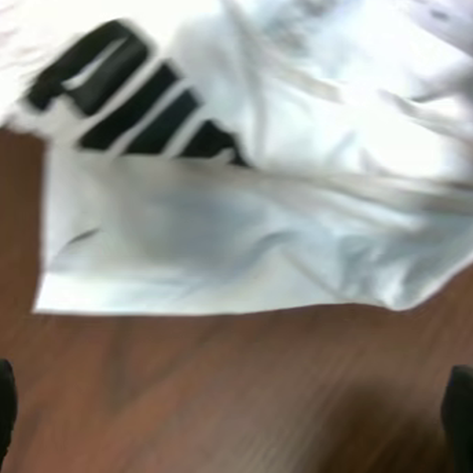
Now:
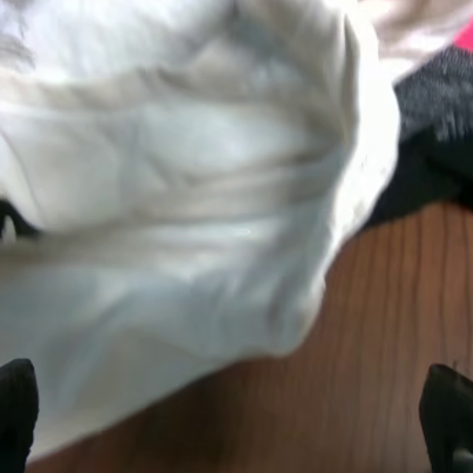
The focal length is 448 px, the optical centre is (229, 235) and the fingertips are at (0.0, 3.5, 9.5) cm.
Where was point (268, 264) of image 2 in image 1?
[407, 247]
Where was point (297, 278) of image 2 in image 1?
[434, 266]
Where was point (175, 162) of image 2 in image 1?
[377, 158]
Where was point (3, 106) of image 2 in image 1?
[265, 76]
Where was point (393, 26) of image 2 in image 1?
out of view
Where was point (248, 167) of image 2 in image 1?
[427, 179]
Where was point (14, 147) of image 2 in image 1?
[260, 105]
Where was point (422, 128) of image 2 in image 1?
out of view
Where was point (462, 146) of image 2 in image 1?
out of view
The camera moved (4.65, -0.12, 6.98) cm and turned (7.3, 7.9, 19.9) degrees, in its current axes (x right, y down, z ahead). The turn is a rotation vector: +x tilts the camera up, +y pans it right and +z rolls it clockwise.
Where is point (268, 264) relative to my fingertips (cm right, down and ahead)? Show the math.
Same point in image 1: (407, 247)
Lens distortion: small
Without the rotation = (407, 247) rotated by (-7.3, -7.9, -19.9) degrees = (344, 253)
Parallax in x = 344 − 268 = 76 px
Pixels from centre = 344 − 229 = 115 px
Depth = (focal length × move right − pixels from centre × move ahead) / parallax = (448 × 4.65 − 115 × 6.98) / 76 = (2083.2 − 802.7) / 76 = 1280.5 / 76 = 16.8 cm
Right of the camera = (x − centre x) × depth / focal length = (268 − 229) × 16.8 / 448 = 1.5 cm
Down from the camera = (y − centre y) × depth / focal length = (264 − 235) × 16.8 / 448 = 1.1 cm
From the fingertips = (right, down, depth) − fingertips = (1.5, 1.1, 16.8) − (0.0, 3.5, 9.5) = (1.5, -2.4, 7.3) cm
Between the fingers? no
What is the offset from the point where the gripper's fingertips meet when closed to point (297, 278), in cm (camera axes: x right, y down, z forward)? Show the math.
Same point in image 1: (434, 266)
Lens distortion: small
Without the rotation = (434, 266) rotated by (-7.3, -7.9, -19.9) degrees = (373, 261)
Parallax in x = 373 − 297 = 76 px
Pixels from centre = 373 − 229 = 144 px
Depth = (focal length × move right − pixels from centre × move ahead) / parallax = (448 × 4.65 − 144 × 6.98) / 76 = (2083.2 − 1005.12) / 76 = 1078.08 / 76 = 14.2 cm
Right of the camera = (x − centre x) × depth / focal length = (297 − 229) × 14.2 / 448 = 2.2 cm
Down from the camera = (y − centre y) × depth / focal length = (278 − 235) × 14.2 / 448 = 1.4 cm
From the fingertips = (right, down, depth) − fingertips = (2.2, 1.4, 14.2) − (0.0, 3.5, 9.5) = (2.2, -2.1, 4.7) cm
Between the fingers? no
